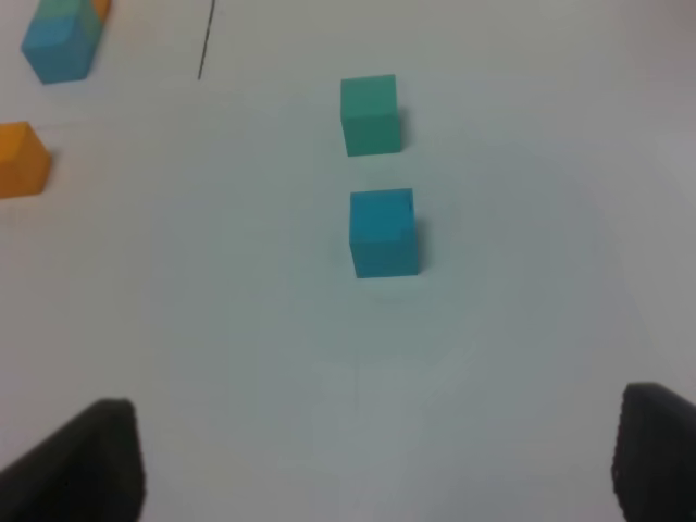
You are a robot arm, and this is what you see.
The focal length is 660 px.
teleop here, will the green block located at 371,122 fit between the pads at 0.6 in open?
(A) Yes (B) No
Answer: (B) No
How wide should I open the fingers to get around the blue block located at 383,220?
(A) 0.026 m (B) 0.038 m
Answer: (B) 0.038 m
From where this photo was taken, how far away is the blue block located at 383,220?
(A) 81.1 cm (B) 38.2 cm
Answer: (B) 38.2 cm
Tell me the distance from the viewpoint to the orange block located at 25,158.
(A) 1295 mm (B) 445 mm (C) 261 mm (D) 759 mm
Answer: (B) 445 mm
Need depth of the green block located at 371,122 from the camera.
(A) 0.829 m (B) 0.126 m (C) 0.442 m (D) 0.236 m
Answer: (C) 0.442 m
